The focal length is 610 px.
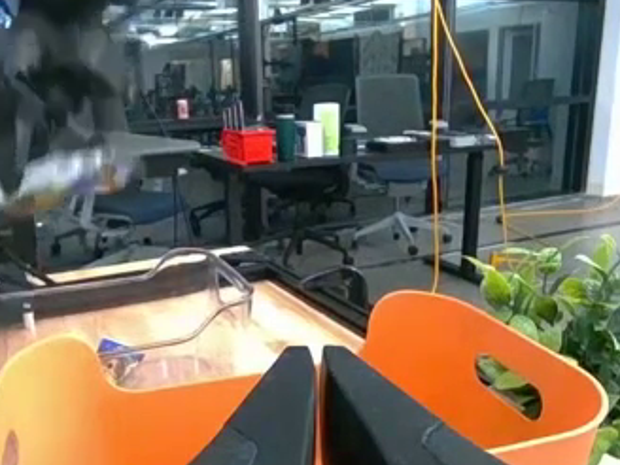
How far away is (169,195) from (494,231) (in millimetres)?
2029

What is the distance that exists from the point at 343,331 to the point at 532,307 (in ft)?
0.952

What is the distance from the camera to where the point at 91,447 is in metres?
0.359

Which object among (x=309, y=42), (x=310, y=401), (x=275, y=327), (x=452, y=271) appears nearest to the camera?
(x=310, y=401)

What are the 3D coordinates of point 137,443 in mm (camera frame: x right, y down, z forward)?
(-110, 133, 374)

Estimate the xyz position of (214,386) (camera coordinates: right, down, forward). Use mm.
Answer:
(-63, 100, 392)

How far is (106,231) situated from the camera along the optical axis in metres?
3.036

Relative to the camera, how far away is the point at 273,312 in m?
0.727

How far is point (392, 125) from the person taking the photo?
357.3 cm

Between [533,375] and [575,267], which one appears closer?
[533,375]

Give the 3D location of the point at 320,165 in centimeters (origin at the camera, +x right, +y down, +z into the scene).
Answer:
(4.1, -31.1, 290.0)

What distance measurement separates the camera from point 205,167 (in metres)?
3.125

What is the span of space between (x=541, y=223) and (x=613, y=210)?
75.9 cm

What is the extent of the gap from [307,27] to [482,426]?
4199 millimetres

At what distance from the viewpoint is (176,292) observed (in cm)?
80.7

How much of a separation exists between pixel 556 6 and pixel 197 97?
298.0cm

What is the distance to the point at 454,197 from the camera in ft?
12.368

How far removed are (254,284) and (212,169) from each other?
7.340 feet

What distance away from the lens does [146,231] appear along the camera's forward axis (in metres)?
3.248

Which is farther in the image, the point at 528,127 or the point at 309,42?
the point at 528,127

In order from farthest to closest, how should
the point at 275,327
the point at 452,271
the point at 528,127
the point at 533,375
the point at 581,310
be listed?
the point at 528,127, the point at 452,271, the point at 275,327, the point at 581,310, the point at 533,375

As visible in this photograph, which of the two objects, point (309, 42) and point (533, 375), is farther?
point (309, 42)

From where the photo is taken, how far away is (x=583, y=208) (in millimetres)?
4842
